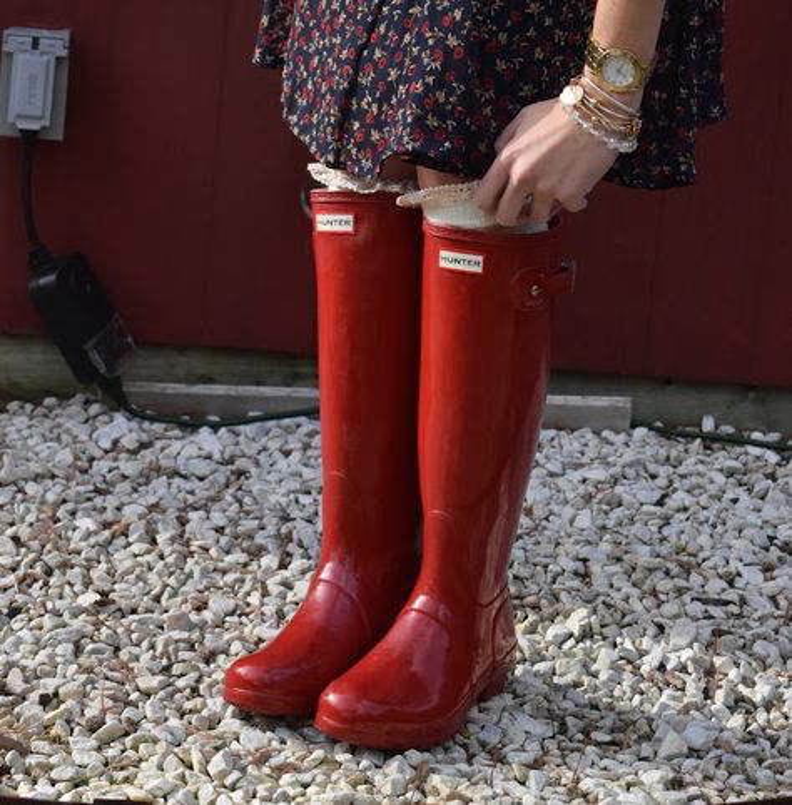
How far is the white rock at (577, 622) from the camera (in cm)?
250.4
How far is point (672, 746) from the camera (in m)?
2.102
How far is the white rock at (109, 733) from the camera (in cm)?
207.8
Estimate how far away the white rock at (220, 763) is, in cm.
196.9
